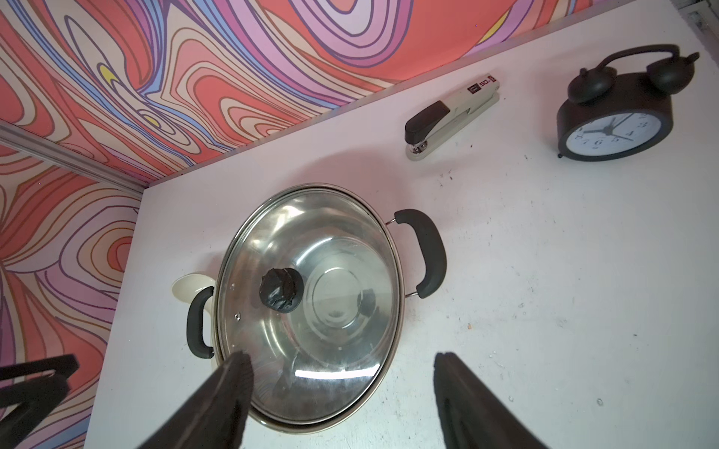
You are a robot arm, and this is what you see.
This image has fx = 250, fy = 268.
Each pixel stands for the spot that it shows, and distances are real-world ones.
I want to know how far the point at (182, 149) is from the point at (603, 365).
Answer: Close to 85.1 centimetres.
Can you tell me which is farther away, the point at (266, 141) or the point at (517, 159)?
Answer: The point at (266, 141) is further.
How far does the point at (72, 217) lie from the point of view of this shot?
Answer: Its depth is about 62.7 centimetres.
